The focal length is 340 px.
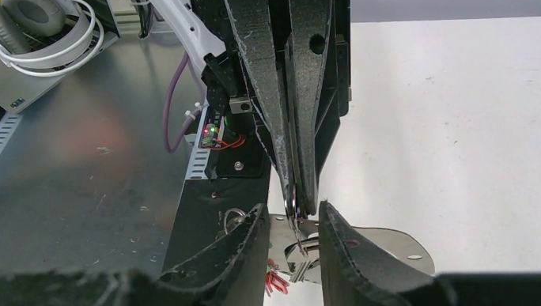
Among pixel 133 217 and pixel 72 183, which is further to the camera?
pixel 72 183

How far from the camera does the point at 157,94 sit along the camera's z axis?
63.3 centimetres

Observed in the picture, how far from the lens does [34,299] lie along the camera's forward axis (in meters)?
0.033

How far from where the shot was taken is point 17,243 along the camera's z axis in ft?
1.633

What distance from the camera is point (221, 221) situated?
0.469m

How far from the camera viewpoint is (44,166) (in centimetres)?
57.4

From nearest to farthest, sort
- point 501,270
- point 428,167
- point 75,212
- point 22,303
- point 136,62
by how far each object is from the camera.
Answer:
point 22,303, point 501,270, point 428,167, point 75,212, point 136,62

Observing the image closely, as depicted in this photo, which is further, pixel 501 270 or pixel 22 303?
pixel 501 270

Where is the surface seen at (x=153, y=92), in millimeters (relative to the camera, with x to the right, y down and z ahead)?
(-210, -109, 639)

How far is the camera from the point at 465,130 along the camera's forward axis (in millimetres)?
494

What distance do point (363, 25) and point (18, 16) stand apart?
2.222 feet

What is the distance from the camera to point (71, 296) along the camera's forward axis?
0.107 feet

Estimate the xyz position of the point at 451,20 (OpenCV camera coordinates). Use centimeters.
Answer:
(34.9, -25.6, 64.2)

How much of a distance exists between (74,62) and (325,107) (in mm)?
637

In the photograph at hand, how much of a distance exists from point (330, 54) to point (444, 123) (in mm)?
392

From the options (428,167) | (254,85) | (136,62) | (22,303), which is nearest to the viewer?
(22,303)

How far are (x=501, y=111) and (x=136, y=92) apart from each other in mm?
618

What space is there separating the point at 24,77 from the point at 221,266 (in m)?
0.759

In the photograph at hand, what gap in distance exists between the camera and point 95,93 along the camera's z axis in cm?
65.9

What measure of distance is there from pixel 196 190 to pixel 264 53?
362mm

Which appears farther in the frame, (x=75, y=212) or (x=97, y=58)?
(x=97, y=58)

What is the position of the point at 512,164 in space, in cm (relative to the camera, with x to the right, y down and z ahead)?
(33.8, 1.6, 45.0)

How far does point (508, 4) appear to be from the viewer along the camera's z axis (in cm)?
65.7
